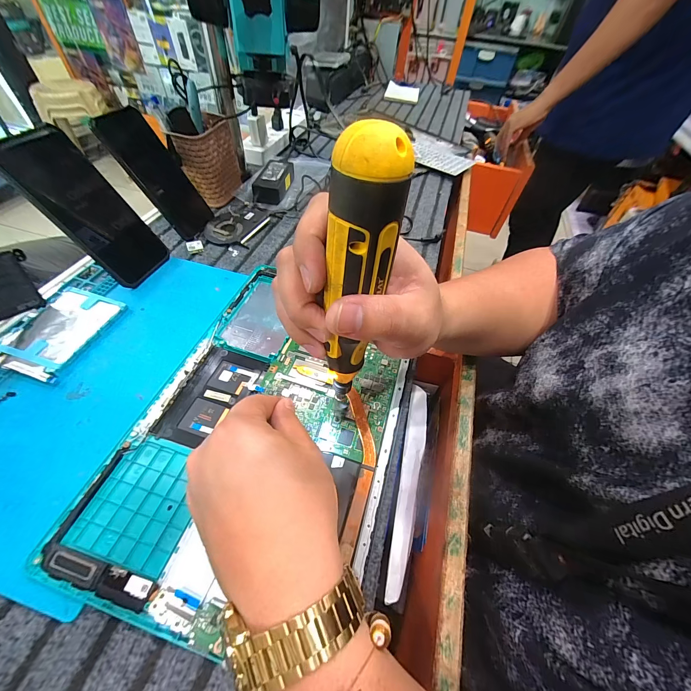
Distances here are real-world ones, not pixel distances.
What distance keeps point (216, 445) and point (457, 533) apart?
0.208 metres

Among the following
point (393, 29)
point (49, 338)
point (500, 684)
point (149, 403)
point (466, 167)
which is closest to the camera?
point (500, 684)

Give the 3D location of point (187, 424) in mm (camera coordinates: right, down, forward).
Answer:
(-146, 74, 279)

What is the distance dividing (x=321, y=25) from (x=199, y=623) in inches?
64.13

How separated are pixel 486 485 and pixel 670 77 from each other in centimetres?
111.4

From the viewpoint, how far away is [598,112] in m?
0.776

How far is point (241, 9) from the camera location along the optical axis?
31.9cm

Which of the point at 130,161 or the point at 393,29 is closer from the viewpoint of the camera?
the point at 130,161

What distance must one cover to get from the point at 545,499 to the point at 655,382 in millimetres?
114

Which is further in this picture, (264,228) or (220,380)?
(264,228)

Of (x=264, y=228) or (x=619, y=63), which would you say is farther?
(x=619, y=63)

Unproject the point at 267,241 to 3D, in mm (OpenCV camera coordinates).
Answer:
(-120, -161, 468)

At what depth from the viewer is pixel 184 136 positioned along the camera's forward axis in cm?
43.2

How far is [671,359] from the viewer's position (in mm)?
187

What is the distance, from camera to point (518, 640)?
0.187 m

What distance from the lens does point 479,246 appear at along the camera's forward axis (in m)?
1.693

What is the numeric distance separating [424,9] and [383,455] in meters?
1.893

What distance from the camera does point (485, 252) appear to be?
1713 mm

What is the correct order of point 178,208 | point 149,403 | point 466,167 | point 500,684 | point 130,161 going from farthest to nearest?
point 466,167
point 178,208
point 130,161
point 149,403
point 500,684

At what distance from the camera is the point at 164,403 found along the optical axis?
284 millimetres

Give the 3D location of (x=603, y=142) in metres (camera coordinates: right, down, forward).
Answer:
(0.731, -0.575, 0.855)

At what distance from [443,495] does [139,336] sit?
36.0 centimetres

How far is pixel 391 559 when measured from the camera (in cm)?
27.8
